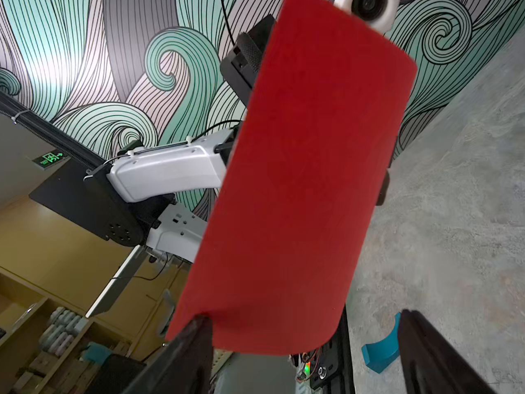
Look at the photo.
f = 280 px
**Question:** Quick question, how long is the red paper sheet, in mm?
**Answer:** 111

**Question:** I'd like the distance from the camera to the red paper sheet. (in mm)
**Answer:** 90

